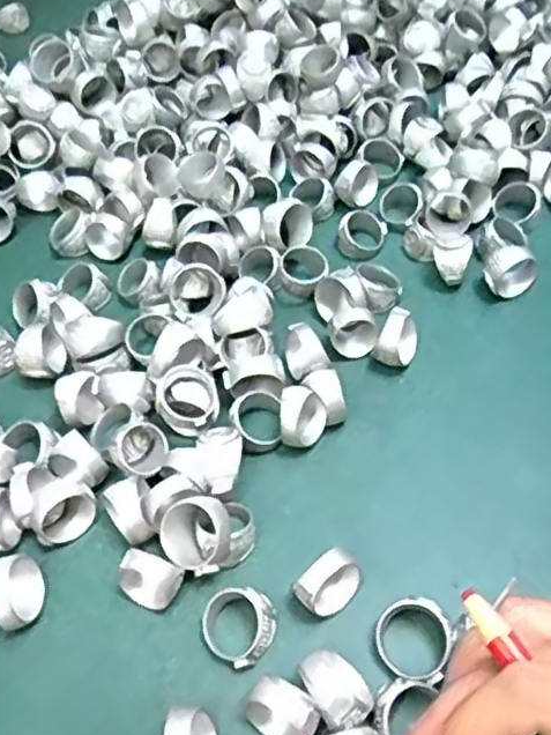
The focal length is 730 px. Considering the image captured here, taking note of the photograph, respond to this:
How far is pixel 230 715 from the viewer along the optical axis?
0.870 feet

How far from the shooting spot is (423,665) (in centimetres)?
26.9

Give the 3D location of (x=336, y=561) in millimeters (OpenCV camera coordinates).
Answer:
(23, 72, 275)

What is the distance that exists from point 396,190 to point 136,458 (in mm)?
200

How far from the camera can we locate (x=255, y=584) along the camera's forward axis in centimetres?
29.4

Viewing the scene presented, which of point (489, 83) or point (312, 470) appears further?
point (489, 83)

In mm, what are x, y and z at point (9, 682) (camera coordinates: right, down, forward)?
(-101, 120, 283)

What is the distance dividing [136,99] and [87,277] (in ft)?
0.380

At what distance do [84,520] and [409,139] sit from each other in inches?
10.67

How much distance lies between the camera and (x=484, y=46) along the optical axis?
1.476ft

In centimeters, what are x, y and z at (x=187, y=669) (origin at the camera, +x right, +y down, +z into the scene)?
(-3.3, 11.2, 27.6)

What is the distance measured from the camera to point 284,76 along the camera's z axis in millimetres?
435

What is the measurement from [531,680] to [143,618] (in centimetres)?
15.9

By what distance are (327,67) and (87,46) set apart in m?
0.146

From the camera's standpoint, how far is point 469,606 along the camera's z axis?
205 mm

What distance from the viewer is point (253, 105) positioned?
1.377ft

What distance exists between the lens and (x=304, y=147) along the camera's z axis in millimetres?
409

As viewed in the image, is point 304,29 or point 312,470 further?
point 304,29

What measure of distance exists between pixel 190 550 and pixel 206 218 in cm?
17.7

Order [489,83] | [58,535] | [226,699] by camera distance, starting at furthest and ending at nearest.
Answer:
1. [489,83]
2. [58,535]
3. [226,699]

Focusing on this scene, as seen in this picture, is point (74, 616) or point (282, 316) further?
point (282, 316)

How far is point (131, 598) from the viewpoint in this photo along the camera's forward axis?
0.291 meters

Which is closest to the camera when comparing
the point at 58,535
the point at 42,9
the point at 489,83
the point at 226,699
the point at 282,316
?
the point at 226,699
